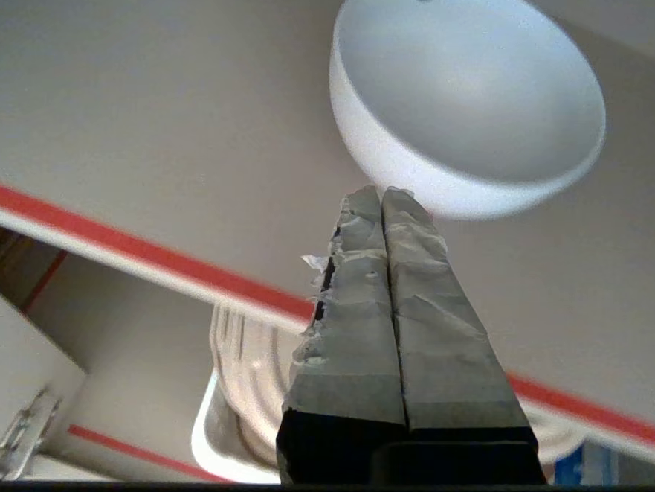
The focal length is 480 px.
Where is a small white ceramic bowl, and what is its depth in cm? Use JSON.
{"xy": [468, 94], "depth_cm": 23.9}
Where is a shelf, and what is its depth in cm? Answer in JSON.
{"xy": [86, 109], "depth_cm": 20.8}
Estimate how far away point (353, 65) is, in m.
0.197
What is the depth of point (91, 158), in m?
0.200
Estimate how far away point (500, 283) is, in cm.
22.7
